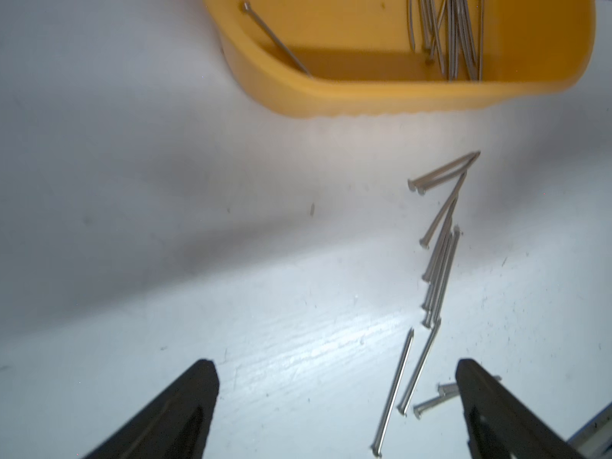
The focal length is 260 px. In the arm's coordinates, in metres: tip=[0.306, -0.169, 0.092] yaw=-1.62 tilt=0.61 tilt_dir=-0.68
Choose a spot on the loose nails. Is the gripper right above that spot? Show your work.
Loose nails: at (439, 258)
Where the gripper would land: (294, 309)
Offset right in the image: about 0.118 m
Offset up in the image: about 0.026 m
Image right, in the arm's axes = (cos(yaw), sin(yaw)) = (cos(-1.62), sin(-1.62)) = (-0.049, -0.999)
Image up, in the arm's axes = (-sin(yaw), cos(yaw)) = (0.999, -0.049)
Move = offset right * image right + offset up * image up = 0.118 * (-0.049, -0.999) + 0.026 * (0.999, -0.049) = (0.020, -0.119) m
Goal = tip + move = (0.306, -0.169) + (0.020, -0.119) = (0.326, -0.288) m
Distance to move = sqrt(0.020^2 + (-0.119)^2) = 0.121 m
Lined up (within 0.02 m)? 0.121 >= 0.02, so no
